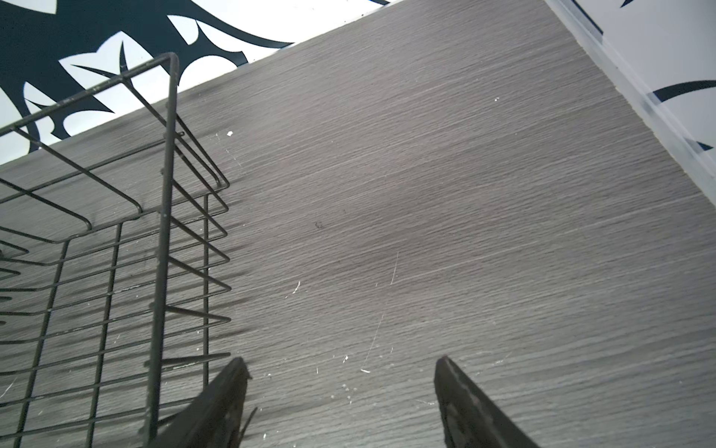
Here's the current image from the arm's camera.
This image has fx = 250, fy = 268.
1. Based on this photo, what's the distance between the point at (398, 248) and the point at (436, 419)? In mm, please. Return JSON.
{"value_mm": 123}
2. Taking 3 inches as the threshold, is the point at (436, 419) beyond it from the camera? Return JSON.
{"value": true}
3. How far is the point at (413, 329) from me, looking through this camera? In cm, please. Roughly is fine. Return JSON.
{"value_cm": 20}
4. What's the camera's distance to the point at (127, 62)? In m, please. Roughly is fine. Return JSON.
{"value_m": 0.37}
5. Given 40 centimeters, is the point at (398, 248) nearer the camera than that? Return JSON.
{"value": true}
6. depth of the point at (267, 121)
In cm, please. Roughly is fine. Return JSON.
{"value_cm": 32}
